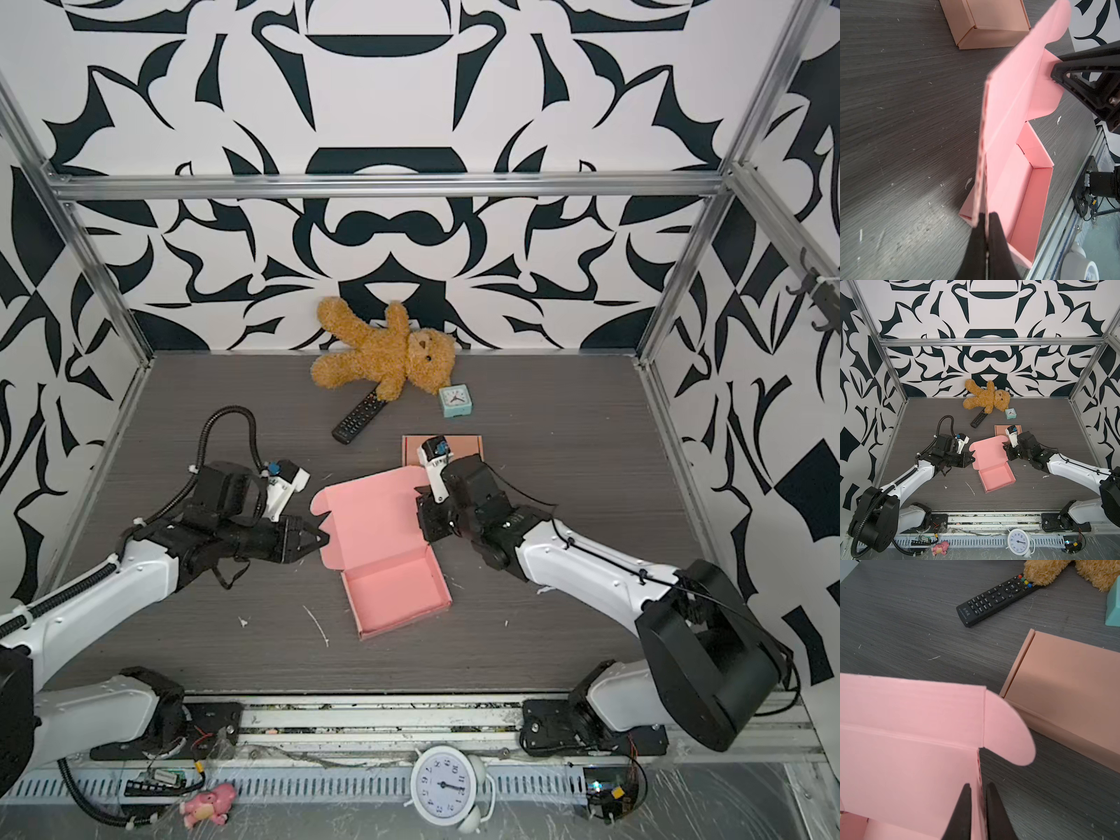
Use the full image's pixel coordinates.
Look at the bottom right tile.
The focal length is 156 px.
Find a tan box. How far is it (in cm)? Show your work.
Pixel: (1087, 710)
Opposite edges: (1076, 751), (1102, 649)
Size in pixels = √((1102 - 1076)² + (751 - 649)²) = 105 px
Real size ≈ 11.2 cm
Distance from the camera = focal length · real size / size in pixels = 156 · 11.2 / 105 = 16.6 cm
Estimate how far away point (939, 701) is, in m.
0.088
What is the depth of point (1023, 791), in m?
0.181
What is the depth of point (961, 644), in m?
0.277
